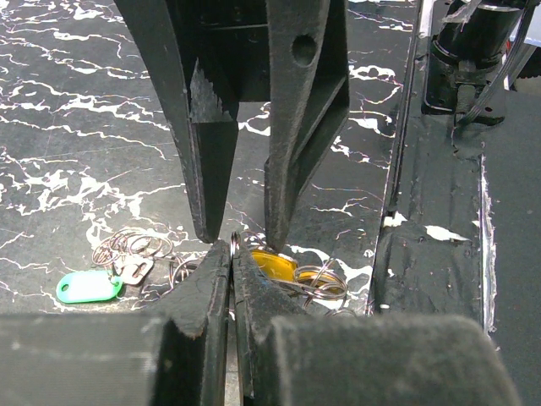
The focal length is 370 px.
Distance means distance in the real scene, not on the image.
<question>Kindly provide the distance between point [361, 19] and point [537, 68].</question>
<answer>189 millimetres.</answer>
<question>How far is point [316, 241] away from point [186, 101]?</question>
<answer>168 millimetres.</answer>
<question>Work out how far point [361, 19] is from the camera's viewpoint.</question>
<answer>450 millimetres.</answer>
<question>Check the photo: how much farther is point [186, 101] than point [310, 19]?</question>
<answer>24 millimetres.</answer>
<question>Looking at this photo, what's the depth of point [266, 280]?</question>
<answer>101 millimetres.</answer>
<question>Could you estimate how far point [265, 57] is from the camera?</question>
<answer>162 millimetres.</answer>
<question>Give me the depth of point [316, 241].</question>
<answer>276 millimetres.</answer>
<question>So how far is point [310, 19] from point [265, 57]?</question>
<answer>51 millimetres.</answer>
